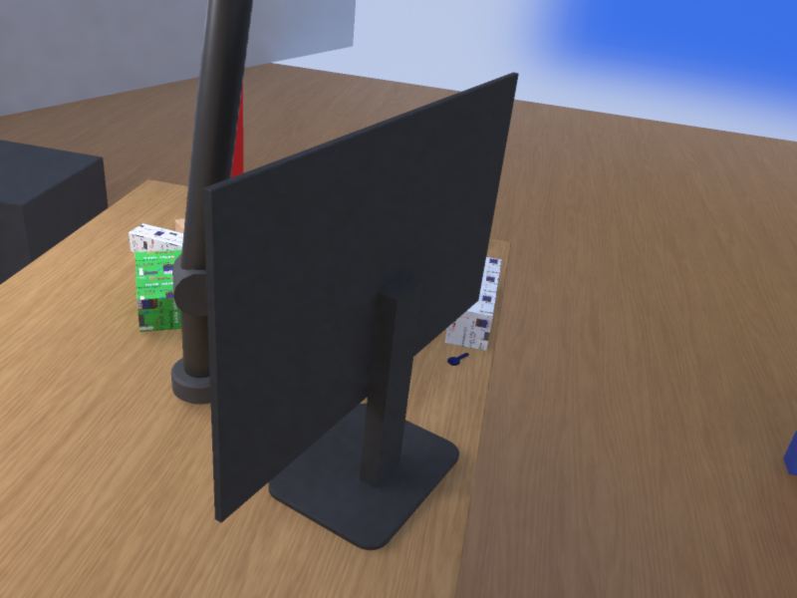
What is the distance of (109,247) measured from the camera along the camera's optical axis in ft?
4.611

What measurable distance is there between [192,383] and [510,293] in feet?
7.045

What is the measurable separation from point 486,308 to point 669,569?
3.564 feet

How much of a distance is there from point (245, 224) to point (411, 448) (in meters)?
0.512

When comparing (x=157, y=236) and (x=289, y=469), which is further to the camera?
(x=157, y=236)

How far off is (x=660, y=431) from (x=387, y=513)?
5.581ft

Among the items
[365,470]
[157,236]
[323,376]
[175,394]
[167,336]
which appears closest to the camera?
[323,376]

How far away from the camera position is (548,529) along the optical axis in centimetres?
195.6

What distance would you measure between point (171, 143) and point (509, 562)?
3144mm

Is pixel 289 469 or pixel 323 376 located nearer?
pixel 323 376

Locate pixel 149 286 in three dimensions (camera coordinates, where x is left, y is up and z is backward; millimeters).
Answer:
(393, 20, -1184)

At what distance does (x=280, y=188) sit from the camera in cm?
59.1

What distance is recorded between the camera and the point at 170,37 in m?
5.019

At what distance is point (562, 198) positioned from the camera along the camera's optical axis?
13.104 feet

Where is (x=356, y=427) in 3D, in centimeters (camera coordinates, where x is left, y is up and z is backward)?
(5.8, -17.4, -101.8)

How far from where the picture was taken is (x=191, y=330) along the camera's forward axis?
997mm

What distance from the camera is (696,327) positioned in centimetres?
294.8

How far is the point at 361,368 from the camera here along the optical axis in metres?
0.829

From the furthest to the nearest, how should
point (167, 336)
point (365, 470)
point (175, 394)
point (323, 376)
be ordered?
point (167, 336), point (175, 394), point (365, 470), point (323, 376)

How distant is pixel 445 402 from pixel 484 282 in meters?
0.272

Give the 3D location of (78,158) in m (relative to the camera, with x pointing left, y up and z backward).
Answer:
(1.185, 0.518, -2.769)

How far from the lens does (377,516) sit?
883 millimetres

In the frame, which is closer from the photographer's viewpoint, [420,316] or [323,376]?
[323,376]
